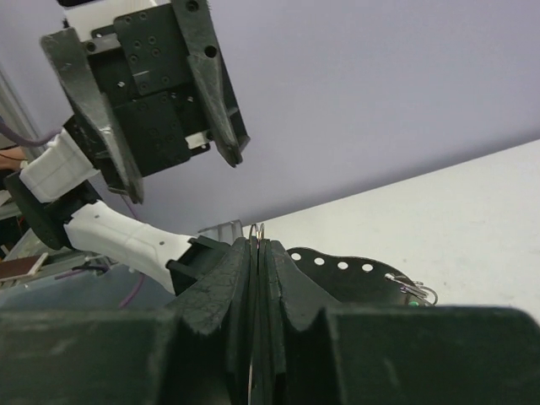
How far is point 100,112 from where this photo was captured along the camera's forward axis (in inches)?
7.92

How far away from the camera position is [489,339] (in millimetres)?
32

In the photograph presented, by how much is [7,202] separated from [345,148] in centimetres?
112.4

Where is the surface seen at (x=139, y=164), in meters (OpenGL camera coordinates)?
(-0.090, 0.026, -0.252)

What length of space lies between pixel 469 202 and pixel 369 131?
0.225 metres

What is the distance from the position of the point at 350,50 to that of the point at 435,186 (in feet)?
1.012

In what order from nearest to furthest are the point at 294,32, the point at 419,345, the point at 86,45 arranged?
the point at 419,345 → the point at 86,45 → the point at 294,32

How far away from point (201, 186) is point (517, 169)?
613 mm

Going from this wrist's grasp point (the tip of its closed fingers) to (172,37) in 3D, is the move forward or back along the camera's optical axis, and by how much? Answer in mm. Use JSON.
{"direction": "forward", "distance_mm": 89}

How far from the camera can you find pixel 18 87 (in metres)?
0.596

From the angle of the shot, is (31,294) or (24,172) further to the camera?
(31,294)

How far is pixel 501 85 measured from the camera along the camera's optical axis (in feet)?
2.354

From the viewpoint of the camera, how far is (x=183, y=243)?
0.479 metres

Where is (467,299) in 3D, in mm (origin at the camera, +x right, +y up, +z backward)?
(258, -127, -479)

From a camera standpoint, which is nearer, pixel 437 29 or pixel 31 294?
pixel 437 29

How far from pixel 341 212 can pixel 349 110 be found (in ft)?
0.646

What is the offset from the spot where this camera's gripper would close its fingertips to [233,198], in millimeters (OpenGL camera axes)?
(-70, 26, -604)

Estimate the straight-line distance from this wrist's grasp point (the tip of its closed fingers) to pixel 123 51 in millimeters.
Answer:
172

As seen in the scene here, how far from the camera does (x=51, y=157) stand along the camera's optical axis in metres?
0.445

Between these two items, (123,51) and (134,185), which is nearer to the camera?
(134,185)

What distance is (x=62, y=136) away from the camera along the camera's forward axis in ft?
1.335

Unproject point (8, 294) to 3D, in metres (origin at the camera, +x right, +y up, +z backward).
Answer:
(-0.547, -0.193, -0.751)

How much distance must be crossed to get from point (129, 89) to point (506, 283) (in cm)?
50.8

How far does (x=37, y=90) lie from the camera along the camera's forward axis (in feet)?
1.977

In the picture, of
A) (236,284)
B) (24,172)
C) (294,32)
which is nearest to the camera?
(236,284)

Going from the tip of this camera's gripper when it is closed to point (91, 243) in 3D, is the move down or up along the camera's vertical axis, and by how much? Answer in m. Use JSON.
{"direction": "down", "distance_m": 0.040}

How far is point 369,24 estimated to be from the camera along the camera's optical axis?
62.7 cm
